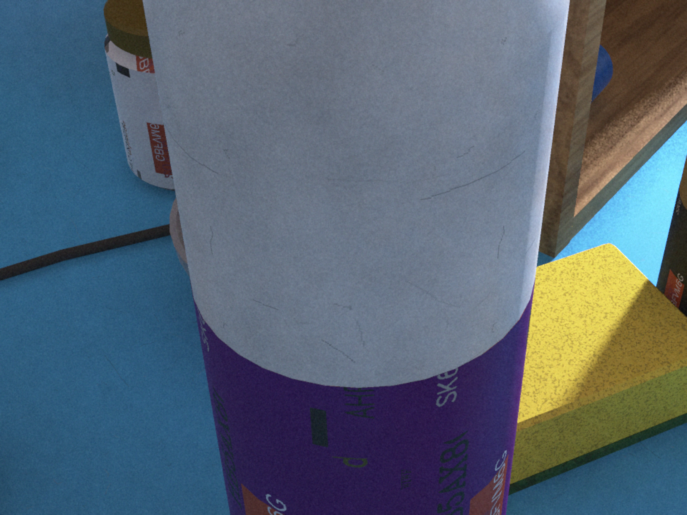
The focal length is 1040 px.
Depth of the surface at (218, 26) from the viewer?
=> 18.8 centimetres
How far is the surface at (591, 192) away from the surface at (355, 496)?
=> 29.3 centimetres
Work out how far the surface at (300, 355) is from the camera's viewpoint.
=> 23.0 centimetres
